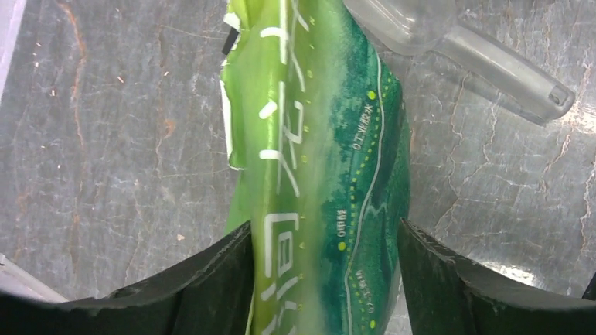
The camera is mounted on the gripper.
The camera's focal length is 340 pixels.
Query: Left of the end effector or right of it, where's the pale translucent scoop?
Result: right
Query: how much further forward from the jaw tips to the green pouch
In cm, please. A rough figure will do.
Result: approx. 3 cm
Query: What is the depth value of the pale translucent scoop (cm)? A rough figure will do.
Result: approx. 30 cm
